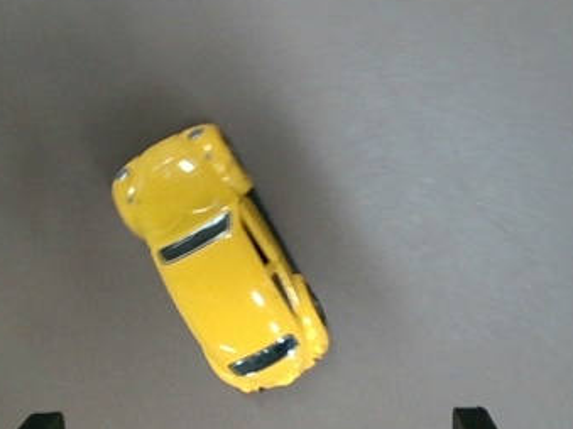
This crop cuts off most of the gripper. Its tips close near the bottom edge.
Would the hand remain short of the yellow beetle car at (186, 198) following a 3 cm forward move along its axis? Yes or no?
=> yes
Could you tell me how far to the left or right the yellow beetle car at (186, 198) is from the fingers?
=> 2.9 cm to the left or so.
